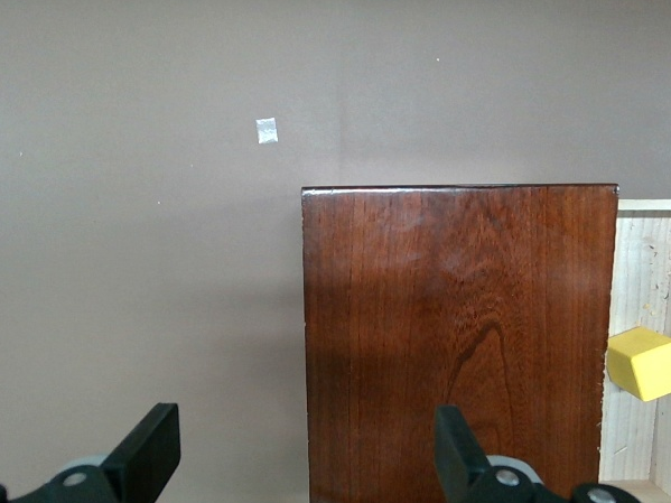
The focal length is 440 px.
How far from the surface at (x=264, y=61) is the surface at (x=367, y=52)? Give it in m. 0.128
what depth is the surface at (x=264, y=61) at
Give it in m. 0.539
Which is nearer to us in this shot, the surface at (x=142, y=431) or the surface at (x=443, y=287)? surface at (x=142, y=431)
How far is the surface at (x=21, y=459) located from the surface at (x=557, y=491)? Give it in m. 0.680
